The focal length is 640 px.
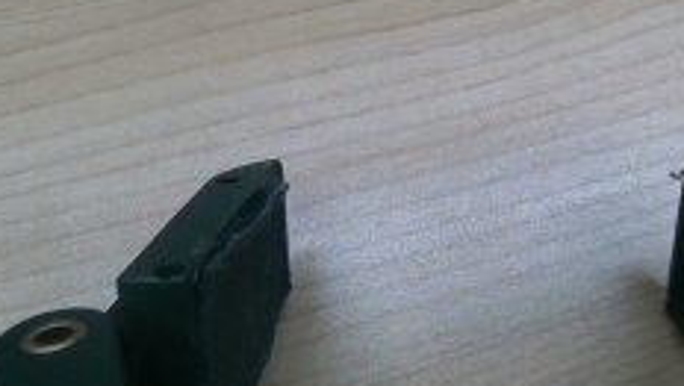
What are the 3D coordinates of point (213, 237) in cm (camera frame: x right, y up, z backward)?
(-1.4, -0.5, -7.3)

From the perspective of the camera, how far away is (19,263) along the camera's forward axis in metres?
0.116

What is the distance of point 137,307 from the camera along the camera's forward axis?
6.6 centimetres

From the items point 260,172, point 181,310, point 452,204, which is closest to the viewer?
point 181,310

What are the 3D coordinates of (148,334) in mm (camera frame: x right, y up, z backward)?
(-19, -14, -67)

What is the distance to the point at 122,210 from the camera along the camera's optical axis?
11.9 cm

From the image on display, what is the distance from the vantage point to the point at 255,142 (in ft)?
0.403

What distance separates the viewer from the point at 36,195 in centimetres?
12.2

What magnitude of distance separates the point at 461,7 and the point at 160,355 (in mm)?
97

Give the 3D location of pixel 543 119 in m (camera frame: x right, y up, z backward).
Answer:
(0.039, 0.014, -0.119)

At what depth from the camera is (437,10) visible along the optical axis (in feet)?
0.440

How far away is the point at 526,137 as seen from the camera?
4.61 inches

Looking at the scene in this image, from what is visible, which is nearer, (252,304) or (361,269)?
(252,304)

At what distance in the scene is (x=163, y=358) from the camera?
6.8 cm

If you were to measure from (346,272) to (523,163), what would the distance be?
3.8 centimetres

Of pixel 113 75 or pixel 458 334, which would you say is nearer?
pixel 458 334

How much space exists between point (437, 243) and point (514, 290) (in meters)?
0.015

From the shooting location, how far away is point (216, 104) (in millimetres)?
128

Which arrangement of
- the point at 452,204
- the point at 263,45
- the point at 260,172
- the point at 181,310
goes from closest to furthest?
the point at 181,310, the point at 260,172, the point at 452,204, the point at 263,45

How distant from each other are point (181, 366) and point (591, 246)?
0.070 m

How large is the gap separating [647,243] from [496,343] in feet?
0.105

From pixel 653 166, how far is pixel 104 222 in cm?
9.9

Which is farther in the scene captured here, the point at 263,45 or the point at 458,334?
the point at 263,45
